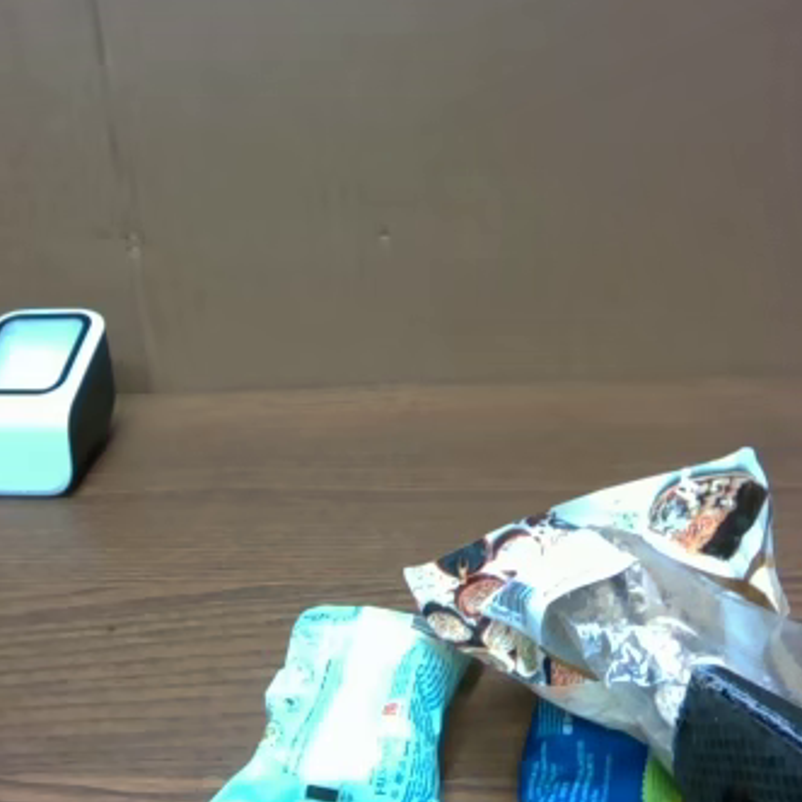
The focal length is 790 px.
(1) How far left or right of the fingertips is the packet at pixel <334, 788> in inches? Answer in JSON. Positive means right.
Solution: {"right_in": 0.5}
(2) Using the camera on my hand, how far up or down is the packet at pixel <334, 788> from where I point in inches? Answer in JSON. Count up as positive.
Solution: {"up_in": -5.7}
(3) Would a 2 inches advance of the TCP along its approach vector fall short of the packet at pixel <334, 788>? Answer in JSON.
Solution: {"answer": true}
